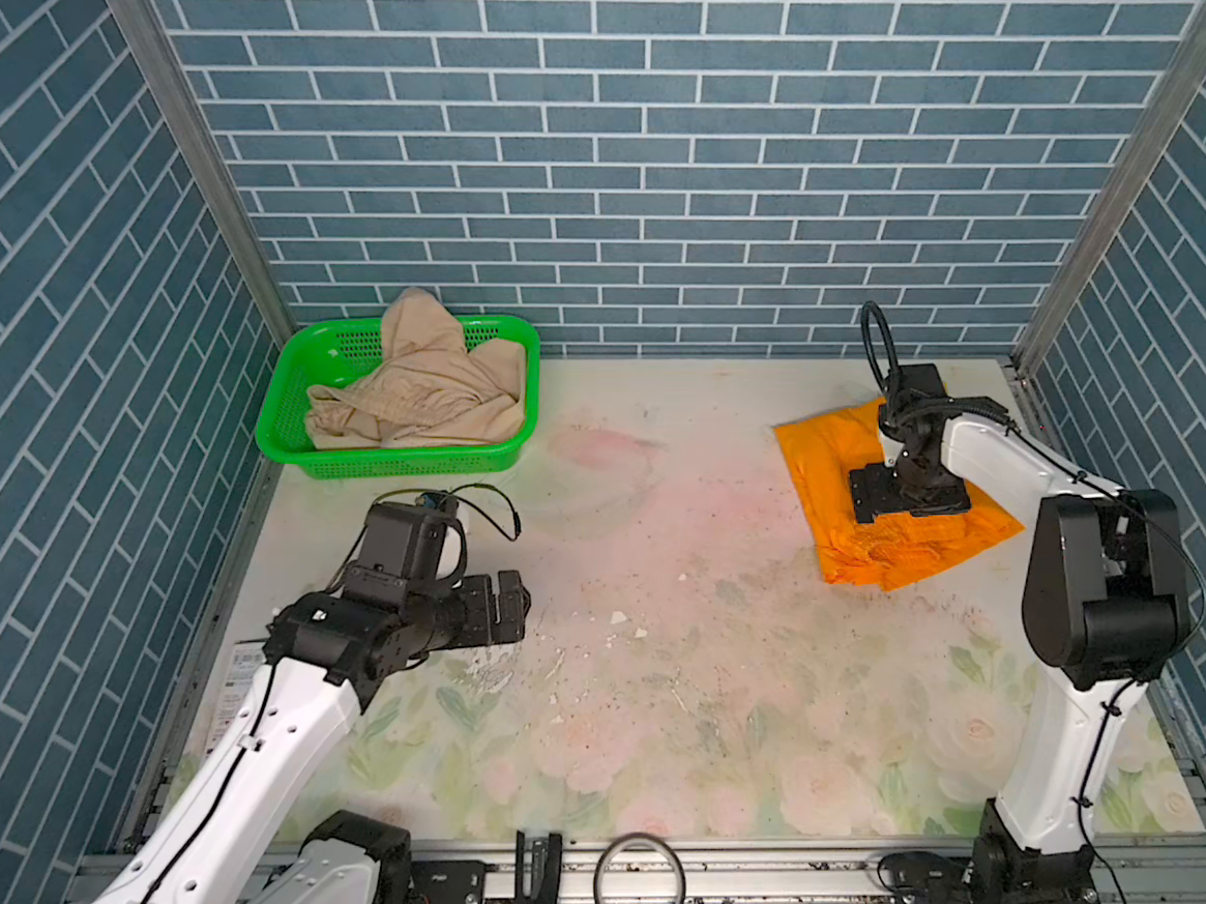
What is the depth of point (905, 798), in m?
0.820
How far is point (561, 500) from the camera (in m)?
1.078
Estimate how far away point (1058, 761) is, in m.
0.598
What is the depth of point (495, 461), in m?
1.058
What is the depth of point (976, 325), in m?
1.239
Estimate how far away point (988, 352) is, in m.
1.291
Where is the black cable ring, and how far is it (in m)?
(631, 838), 0.782 m
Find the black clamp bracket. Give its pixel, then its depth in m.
(540, 856), 0.762 m
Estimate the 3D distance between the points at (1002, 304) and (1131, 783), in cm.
69.7
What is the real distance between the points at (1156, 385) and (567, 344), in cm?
84.5
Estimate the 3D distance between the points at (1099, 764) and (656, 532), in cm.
56.6
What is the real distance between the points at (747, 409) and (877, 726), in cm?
50.2
